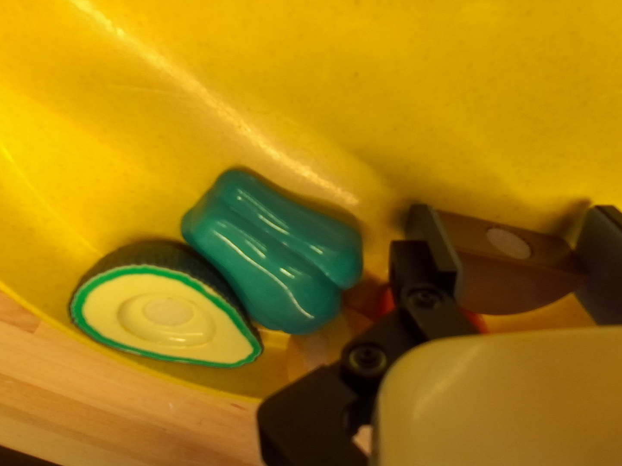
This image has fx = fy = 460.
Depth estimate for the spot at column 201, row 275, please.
5.6 inches.
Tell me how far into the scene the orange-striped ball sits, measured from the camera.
Orange-striped ball not found.
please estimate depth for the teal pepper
5.5 inches.
